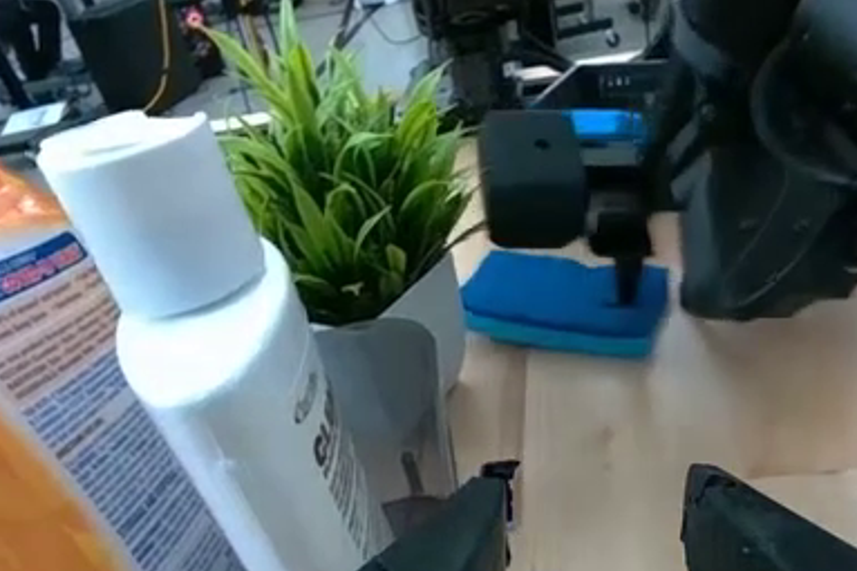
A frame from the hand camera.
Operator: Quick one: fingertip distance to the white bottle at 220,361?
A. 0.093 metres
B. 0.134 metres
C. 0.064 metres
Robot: C. 0.064 metres
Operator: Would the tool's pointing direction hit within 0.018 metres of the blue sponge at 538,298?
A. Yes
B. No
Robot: B. No
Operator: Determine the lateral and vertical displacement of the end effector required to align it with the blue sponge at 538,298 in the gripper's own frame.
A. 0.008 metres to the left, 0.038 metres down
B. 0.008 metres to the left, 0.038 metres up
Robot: A. 0.008 metres to the left, 0.038 metres down
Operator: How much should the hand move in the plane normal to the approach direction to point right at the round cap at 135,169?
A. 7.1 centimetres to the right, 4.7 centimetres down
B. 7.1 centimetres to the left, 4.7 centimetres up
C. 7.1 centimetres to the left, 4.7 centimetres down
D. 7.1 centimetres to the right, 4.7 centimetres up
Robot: B. 7.1 centimetres to the left, 4.7 centimetres up
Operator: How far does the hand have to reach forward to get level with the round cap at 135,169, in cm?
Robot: 1.7 centimetres
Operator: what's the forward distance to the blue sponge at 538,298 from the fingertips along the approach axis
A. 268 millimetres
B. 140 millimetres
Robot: A. 268 millimetres
